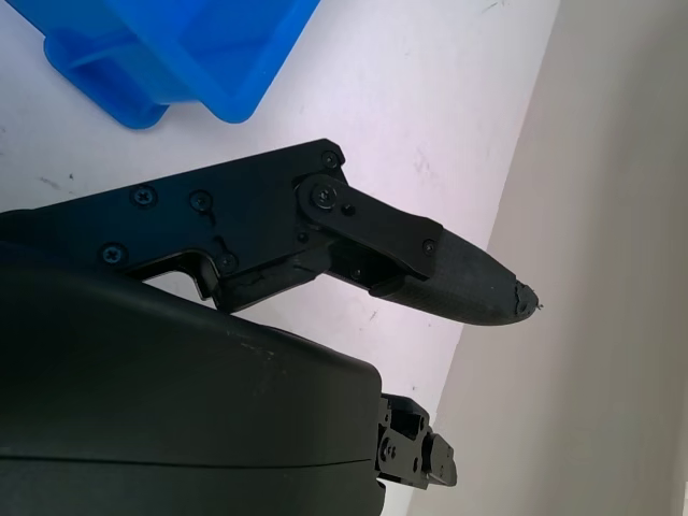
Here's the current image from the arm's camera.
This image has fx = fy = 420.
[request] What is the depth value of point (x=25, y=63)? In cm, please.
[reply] 9.8
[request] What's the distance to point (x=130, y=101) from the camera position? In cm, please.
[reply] 11.1
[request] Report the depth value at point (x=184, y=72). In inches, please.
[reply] 3.0
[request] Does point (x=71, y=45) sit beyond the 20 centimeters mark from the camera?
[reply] no
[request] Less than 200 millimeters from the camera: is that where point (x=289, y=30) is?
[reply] yes
